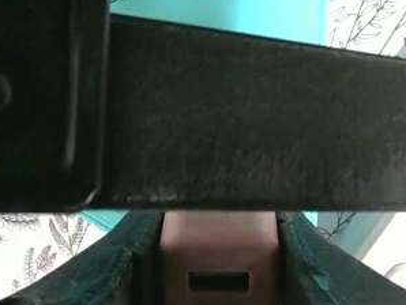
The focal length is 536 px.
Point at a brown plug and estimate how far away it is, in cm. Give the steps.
Pixel: (218, 266)
Endpoints: (162, 302), (278, 302)
Apparent size = 278 - 162 = 116 px
Physical size ≈ 2.5 cm
Depth = focal length * physical size / apparent size = 536 * 2.5 / 116 = 11.6 cm
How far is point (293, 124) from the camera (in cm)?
6.8
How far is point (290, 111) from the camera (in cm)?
6.8
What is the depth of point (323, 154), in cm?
7.0
